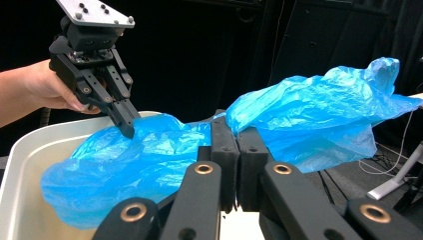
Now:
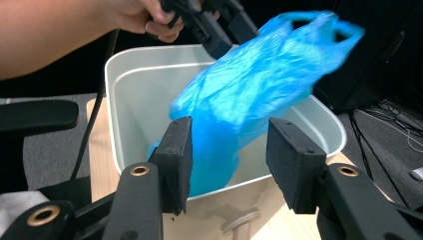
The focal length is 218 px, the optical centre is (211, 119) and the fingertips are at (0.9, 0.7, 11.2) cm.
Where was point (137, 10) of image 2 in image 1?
[57, 95]
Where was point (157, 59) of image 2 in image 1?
[72, 131]
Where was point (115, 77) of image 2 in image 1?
[28, 152]
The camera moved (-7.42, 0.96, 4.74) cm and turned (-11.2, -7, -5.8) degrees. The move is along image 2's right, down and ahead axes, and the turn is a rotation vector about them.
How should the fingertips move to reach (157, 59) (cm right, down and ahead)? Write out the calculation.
In image 1: (72, 131)
Lens distortion: small
Without the rotation = (72, 131) rotated by (11.2, 7, 5.8) degrees = (107, 77)
Parallax in x = 107 - 157 = -50 px
Pixels from centre = 107 - 211 = -104 px
Depth = (focal length * move right - pixels from centre * move ahead) / parallax = (218 * (-7.42) - (-104) * 4.74) / (-50) = (-1617.56 - (-492.96)) / (-50) = -1124.6 / (-50) = 22.5 cm
Right of the camera = (x - centre x) * depth / focal length = (157 - 211) * 22.5 / 218 = -5.6 cm
Down from the camera = (y - centre y) * depth / focal length = (59 - 119) * 22.5 / 218 = -6.2 cm
Offset = (right, down, depth) - fingertips = (-5.6, -6.2, 22.5) - (0.9, 0.7, 11.2) = (-6.5, -6.9, 11.3) cm
Between the fingers? no
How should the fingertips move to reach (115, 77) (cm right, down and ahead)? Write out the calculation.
In image 1: (28, 152)
Lens distortion: small
Without the rotation = (28, 152) rotated by (11.2, 7, 5.8) degrees = (70, 92)
Parallax in x = 70 - 115 = -45 px
Pixels from centre = 70 - 211 = -141 px
Depth = (focal length * move right - pixels from centre * move ahead) / parallax = (218 * (-7.42) - (-141) * 4.74) / (-45) = (-1617.56 - (-668.34)) / (-45) = -949.22 / (-45) = 21.1 cm
Right of the camera = (x - centre x) * depth / focal length = (115 - 211) * 21.1 / 218 = -9.3 cm
Down from the camera = (y - centre y) * depth / focal length = (77 - 119) * 21.1 / 218 = -4.1 cm
Offset = (right, down, depth) - fingertips = (-9.3, -4.1, 21.1) - (0.9, 0.7, 11.2) = (-10.2, -4.8, 9.9) cm
Between the fingers? no
